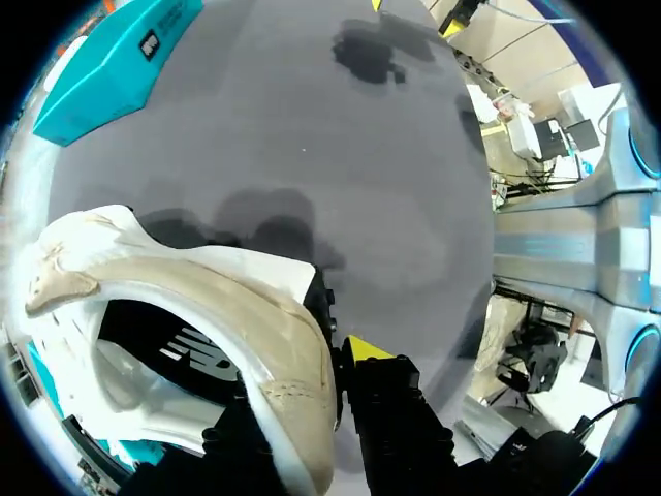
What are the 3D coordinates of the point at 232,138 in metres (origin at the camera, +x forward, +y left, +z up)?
(0.241, 0.127, 0.151)

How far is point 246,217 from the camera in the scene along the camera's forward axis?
253 mm

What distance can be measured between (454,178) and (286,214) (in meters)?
0.283

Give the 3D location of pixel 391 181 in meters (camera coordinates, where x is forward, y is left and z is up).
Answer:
(0.288, -0.089, 0.101)

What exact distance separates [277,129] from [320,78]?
12.0 centimetres

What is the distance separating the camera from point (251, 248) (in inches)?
10.12

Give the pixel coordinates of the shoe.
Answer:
(207,295)

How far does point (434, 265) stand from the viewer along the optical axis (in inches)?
12.21

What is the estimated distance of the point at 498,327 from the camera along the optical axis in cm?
138.6

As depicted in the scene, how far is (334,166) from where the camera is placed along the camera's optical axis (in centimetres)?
27.1

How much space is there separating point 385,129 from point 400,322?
0.291m

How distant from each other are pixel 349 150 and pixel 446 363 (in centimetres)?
40.3

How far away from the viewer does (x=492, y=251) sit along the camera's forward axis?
34.1cm

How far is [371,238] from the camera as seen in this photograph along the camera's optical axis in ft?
0.939

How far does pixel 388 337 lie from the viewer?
0.987 ft

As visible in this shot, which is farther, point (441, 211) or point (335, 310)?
point (441, 211)

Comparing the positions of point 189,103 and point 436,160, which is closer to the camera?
point 189,103

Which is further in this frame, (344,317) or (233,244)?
(344,317)
